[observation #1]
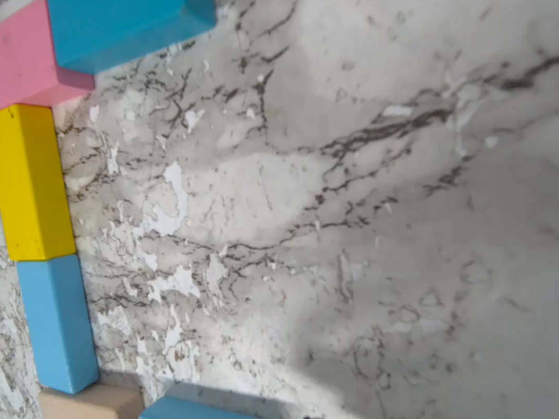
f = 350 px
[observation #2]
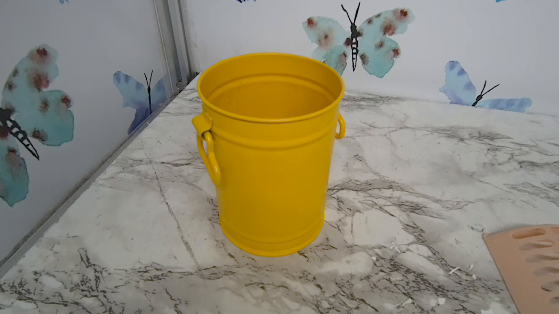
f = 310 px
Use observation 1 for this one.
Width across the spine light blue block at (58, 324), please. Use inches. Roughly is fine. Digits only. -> 1
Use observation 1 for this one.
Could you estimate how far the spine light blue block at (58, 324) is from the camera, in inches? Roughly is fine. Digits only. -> 6
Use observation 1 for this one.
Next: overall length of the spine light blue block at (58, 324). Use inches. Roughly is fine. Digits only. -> 2
